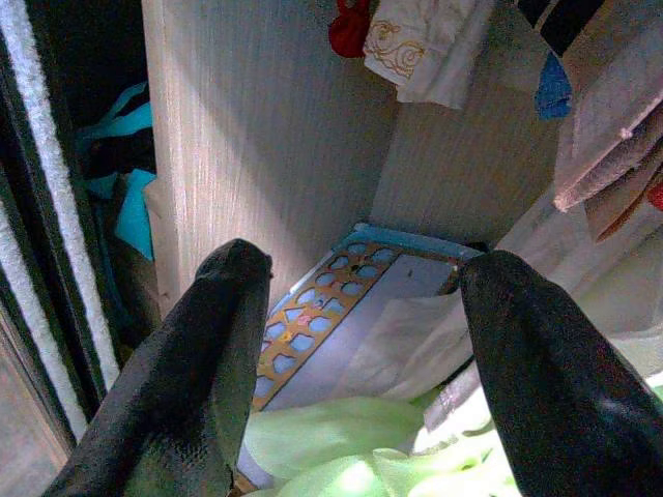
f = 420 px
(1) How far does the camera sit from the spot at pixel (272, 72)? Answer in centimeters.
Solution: Somewhere near 37.9 cm.
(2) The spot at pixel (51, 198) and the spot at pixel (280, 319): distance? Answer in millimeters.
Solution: Roughly 378 mm in a straight line.
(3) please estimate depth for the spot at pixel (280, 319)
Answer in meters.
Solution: 0.577 m, roughly.
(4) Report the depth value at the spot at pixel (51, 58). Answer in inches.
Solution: About 7.6 in from the camera.
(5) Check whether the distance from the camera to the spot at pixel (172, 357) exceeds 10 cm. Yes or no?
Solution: no
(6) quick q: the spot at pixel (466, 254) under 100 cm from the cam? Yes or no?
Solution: yes
